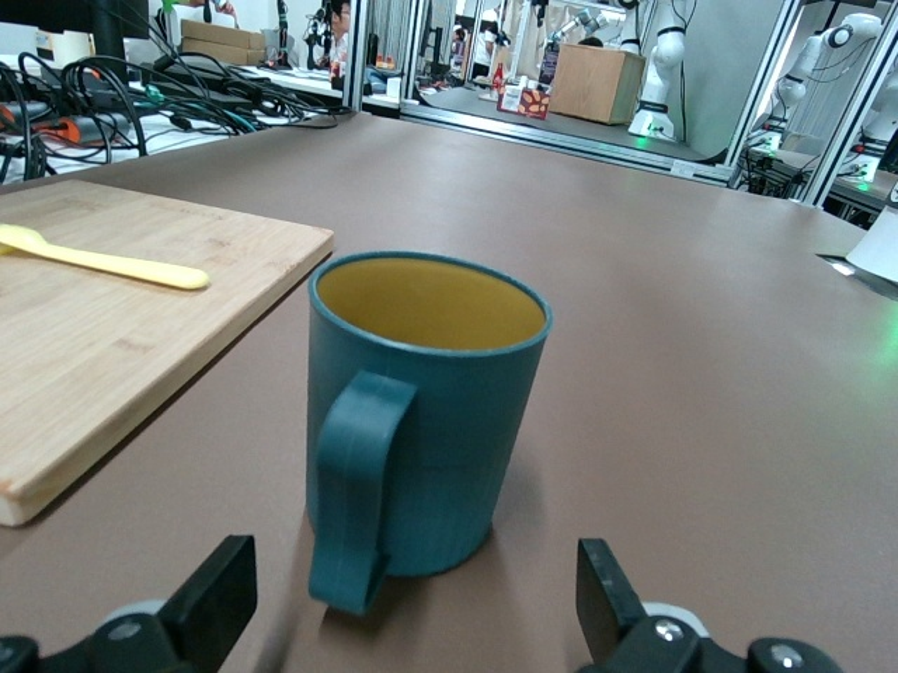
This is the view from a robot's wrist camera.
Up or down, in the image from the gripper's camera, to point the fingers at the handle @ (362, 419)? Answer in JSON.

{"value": "up"}

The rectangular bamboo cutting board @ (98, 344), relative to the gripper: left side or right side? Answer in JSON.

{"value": "left"}

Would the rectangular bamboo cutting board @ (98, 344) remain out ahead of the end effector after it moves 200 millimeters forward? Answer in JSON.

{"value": false}

